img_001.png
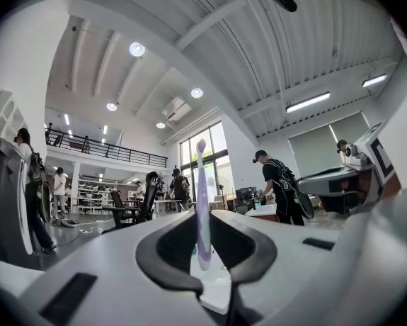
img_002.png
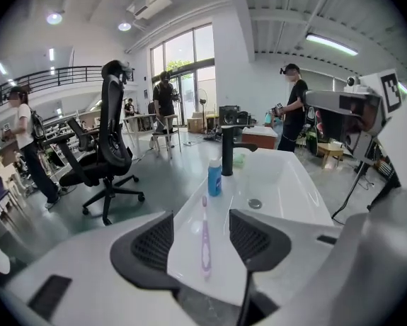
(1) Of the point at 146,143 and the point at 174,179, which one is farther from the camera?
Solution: the point at 146,143
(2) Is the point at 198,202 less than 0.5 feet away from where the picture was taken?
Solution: no
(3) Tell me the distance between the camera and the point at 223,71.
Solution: approx. 9.7 feet
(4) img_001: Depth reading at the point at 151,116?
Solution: approx. 20.0 feet
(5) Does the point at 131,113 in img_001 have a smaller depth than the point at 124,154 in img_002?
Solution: no
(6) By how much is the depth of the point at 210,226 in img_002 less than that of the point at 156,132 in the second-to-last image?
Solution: 22.7 feet
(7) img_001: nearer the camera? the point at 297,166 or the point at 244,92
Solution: the point at 244,92
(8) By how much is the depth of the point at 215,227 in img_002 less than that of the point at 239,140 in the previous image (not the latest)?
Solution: 13.9 feet
